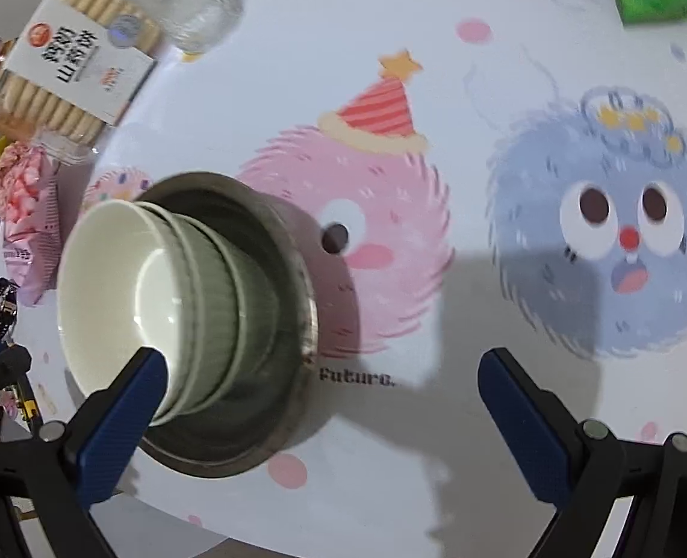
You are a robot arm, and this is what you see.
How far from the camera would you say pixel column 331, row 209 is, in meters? 0.235
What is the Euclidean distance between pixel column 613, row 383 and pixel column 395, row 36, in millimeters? 276
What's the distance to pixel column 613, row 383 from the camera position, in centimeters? 17.1
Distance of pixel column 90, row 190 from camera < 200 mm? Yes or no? No
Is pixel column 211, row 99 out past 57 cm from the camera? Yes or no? No
